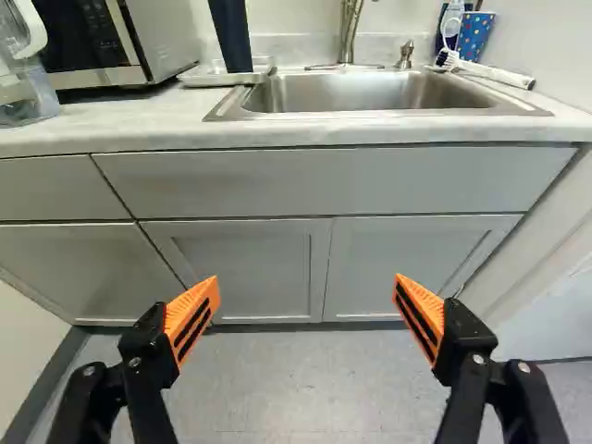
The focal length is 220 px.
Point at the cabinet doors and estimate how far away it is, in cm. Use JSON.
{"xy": [246, 268], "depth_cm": 65.3}
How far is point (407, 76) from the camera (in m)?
0.690
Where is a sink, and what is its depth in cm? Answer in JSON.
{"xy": [370, 92], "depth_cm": 72.7}
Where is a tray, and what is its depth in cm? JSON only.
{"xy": [226, 78], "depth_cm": 55.5}
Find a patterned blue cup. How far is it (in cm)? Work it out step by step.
Pixel: (474, 36)
Edges: (460, 30), (489, 38)
Apparent span = √((489 - 460)² + (38 - 30)²) = 30 px
Physical span ≈ 9.0 cm
Depth = focal length · physical span / apparent span = 220 · 9.0 / 30 = 66.0 cm
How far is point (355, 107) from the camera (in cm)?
75.4
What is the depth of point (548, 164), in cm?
41.1
